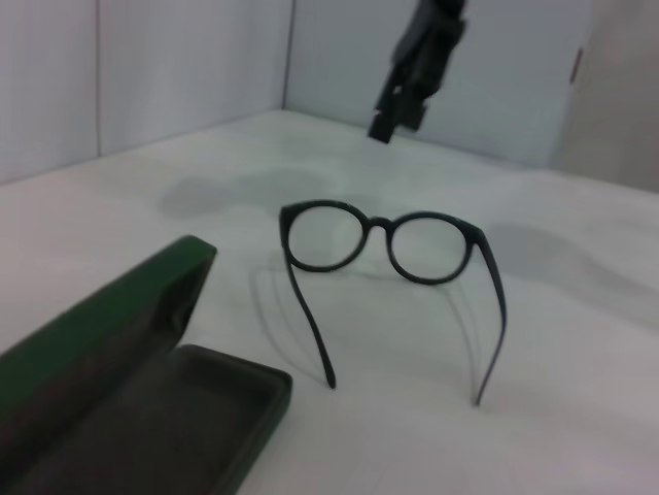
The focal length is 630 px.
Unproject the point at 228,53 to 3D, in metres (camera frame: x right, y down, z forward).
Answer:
(-0.116, -0.242, 0.772)

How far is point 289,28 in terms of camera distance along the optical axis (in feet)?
2.960

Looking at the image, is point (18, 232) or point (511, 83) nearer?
point (18, 232)

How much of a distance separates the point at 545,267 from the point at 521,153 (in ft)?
1.176

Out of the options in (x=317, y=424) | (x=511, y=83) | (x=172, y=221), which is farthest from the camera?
(x=511, y=83)

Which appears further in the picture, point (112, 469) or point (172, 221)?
point (172, 221)

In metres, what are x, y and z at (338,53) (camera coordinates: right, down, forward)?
(0.022, -0.279, 0.891)

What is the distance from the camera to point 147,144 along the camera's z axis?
2.213ft

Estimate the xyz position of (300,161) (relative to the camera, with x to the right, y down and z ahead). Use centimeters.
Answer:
(-2.6, -10.2, 71.6)

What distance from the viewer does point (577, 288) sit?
1.629ft

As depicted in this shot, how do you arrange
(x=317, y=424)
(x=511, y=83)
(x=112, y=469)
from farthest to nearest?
(x=511, y=83) → (x=317, y=424) → (x=112, y=469)

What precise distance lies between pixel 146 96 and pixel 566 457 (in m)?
0.524

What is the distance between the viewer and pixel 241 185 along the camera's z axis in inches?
24.12

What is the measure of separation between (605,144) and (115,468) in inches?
32.24

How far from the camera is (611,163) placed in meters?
0.887

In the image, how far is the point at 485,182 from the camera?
74.2 centimetres

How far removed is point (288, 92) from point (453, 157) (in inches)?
10.83

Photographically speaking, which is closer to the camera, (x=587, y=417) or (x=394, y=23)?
(x=587, y=417)

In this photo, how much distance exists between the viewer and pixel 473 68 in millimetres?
827

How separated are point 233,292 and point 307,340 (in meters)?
0.070

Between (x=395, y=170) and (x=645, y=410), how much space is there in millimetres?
434

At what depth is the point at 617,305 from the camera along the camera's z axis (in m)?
0.476

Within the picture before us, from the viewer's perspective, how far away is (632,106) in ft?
2.815
